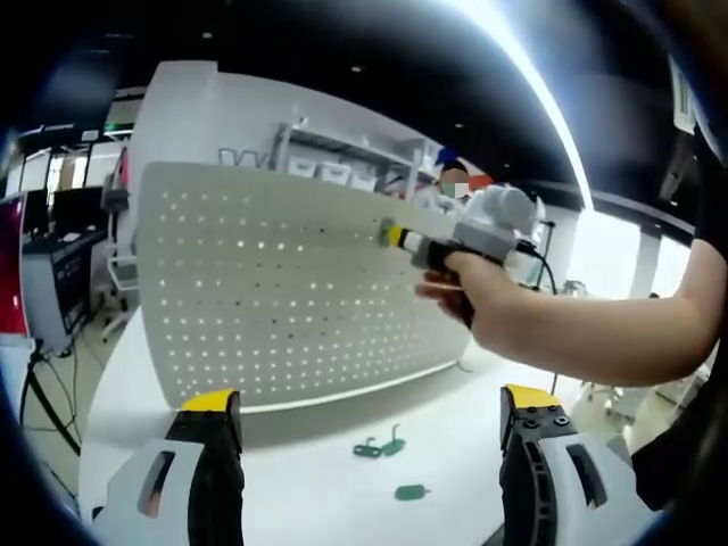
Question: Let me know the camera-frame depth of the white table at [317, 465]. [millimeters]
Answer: 269 millimeters

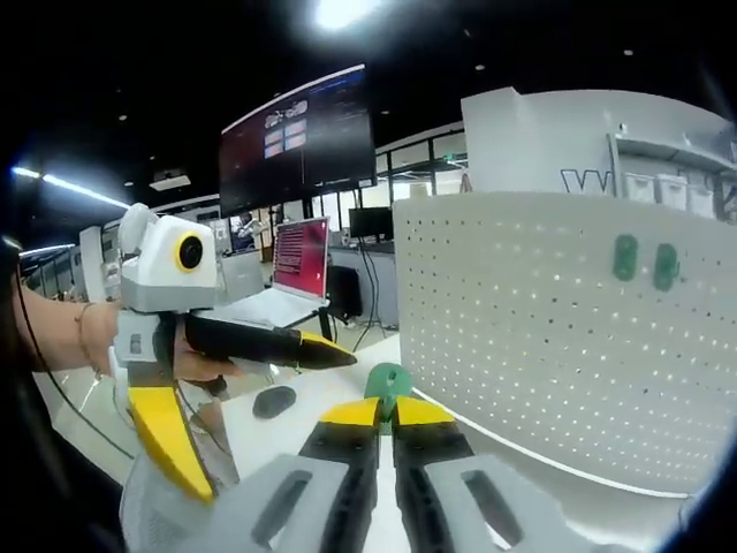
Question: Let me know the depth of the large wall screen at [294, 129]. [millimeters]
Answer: 550 millimeters

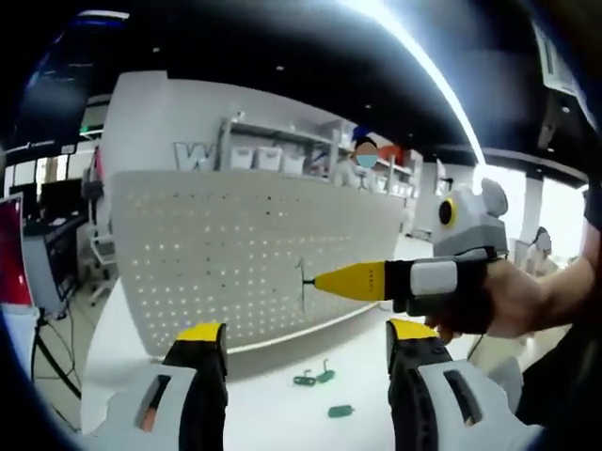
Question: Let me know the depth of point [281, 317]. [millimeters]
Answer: 419 millimeters

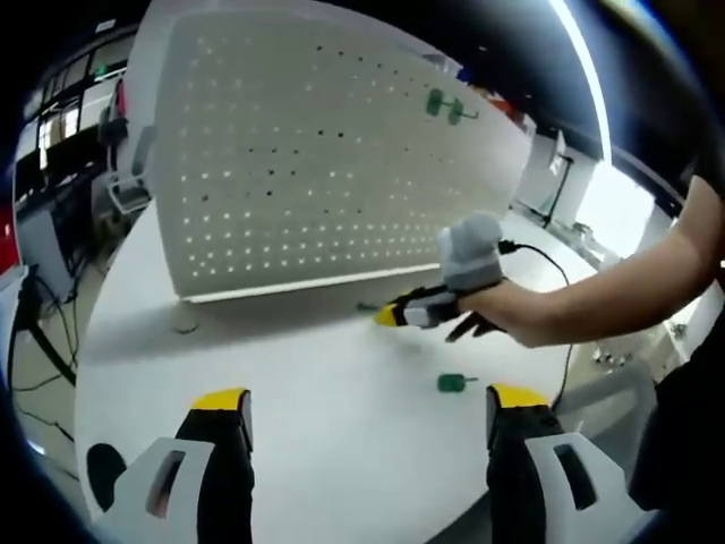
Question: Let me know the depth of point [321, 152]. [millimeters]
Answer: 255 millimeters

